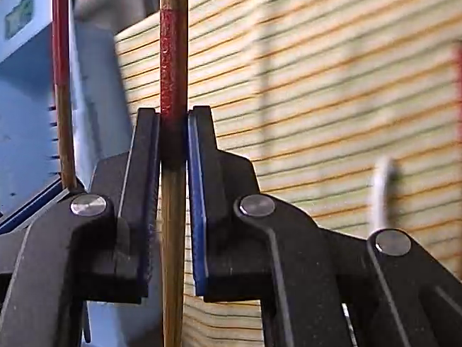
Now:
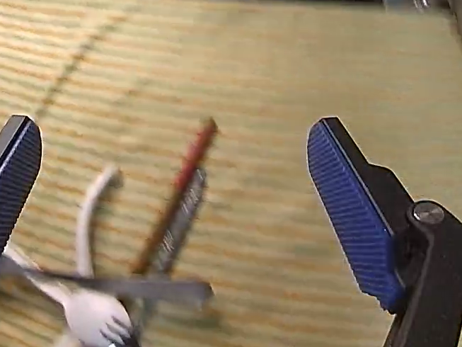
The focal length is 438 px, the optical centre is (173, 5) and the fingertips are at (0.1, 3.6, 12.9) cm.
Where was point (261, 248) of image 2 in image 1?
out of view
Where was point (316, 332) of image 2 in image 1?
out of view
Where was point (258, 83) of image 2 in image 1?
out of view
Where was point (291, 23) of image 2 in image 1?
out of view
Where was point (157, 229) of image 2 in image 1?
out of view
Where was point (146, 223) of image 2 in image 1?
[453, 203]
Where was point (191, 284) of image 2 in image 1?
out of view
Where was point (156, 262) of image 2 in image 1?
out of view
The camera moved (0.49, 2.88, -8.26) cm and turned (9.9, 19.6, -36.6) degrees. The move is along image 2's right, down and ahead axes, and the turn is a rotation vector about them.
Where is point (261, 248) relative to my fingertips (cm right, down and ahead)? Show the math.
In image 1: out of view, so can't triangulate
Depth ~ 21.1 cm
Right of the camera ~ 4.8 cm
Down from the camera ~ 13.4 cm
Offset = (right, down, depth) - fingertips = (4.8, 13.4, 21.1) - (0.1, 3.6, 12.9) = (4.7, 9.8, 8.2) cm
Between the fingers? no
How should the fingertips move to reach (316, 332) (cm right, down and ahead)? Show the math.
In image 1: out of view, so can't triangulate
Depth ~ 17.4 cm
Right of the camera ~ 7.6 cm
Down from the camera ~ 17.3 cm
Offset = (right, down, depth) - fingertips = (7.6, 17.3, 17.4) - (0.1, 3.6, 12.9) = (7.5, 13.7, 4.5) cm
Between the fingers? no
